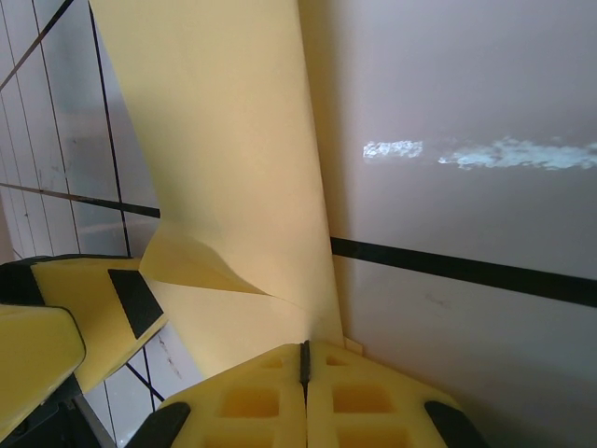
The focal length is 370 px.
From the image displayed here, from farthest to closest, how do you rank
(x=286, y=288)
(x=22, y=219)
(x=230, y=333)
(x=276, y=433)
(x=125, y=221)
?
(x=22, y=219) → (x=125, y=221) → (x=230, y=333) → (x=286, y=288) → (x=276, y=433)

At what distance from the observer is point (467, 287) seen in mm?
63

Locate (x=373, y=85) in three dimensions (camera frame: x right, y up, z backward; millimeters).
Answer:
(14, 27, -69)

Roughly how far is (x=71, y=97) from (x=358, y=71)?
0.651 ft

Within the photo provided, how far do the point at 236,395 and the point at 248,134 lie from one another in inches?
2.40

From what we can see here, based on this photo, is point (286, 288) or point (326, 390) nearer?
point (326, 390)

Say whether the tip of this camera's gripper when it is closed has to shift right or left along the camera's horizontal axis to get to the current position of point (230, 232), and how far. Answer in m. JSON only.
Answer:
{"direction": "left", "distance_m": 0.022}

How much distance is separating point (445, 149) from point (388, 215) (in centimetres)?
1.7

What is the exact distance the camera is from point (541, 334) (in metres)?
0.056

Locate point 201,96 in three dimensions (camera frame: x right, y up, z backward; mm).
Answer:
(-28, 38, -107)

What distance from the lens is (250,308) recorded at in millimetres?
111

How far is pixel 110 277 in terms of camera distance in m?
0.141

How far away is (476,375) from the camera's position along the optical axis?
6.5 centimetres

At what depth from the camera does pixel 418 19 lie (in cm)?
6.1

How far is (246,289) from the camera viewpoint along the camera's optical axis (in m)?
0.111

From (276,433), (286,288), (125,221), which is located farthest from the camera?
(125,221)

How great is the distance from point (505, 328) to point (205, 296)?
0.312ft

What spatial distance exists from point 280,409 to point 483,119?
0.188 ft

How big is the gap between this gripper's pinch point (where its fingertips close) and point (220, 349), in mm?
49

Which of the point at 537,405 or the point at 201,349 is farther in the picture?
the point at 201,349

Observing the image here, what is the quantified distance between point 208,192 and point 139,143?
53mm

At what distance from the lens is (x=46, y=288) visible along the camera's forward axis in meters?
0.149

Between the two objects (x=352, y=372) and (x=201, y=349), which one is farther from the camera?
(x=201, y=349)

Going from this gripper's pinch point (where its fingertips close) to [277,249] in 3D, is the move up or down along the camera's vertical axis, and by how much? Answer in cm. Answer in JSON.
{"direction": "up", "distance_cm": 2.9}

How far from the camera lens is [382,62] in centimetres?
6.7

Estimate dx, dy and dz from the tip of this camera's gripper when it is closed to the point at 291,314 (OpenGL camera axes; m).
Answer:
(-0.004, 0.012, -0.005)

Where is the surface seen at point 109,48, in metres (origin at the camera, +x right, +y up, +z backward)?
(-0.076, 0.072, -0.147)
